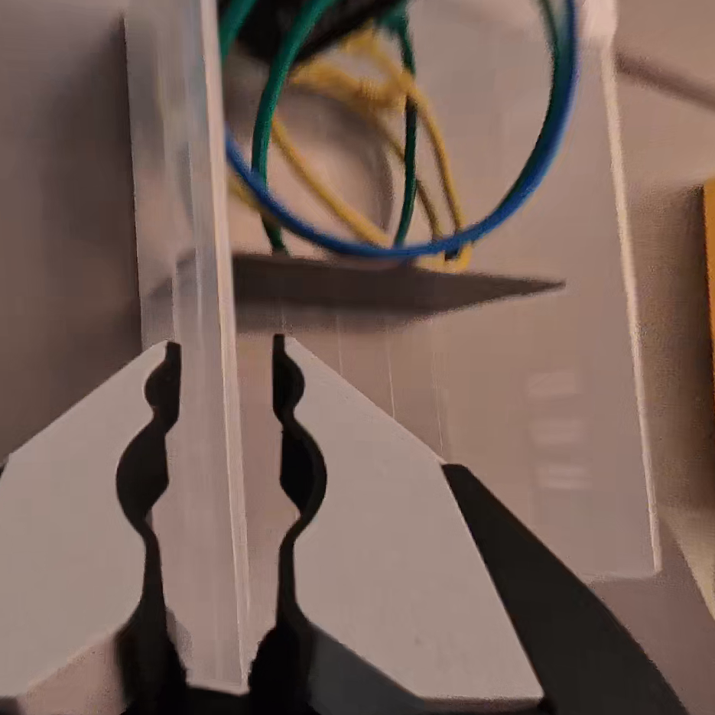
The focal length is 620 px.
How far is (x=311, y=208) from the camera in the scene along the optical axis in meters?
0.327

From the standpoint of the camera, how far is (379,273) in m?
0.267

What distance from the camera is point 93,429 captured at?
0.096 metres

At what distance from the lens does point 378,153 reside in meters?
0.370

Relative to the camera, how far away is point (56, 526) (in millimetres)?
76

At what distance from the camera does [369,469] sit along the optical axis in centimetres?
9.5

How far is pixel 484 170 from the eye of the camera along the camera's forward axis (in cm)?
36.0

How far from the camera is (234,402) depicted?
0.551 feet

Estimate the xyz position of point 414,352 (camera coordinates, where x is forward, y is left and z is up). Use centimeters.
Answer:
(36.7, -2.7, 0.2)

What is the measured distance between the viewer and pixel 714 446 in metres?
0.567
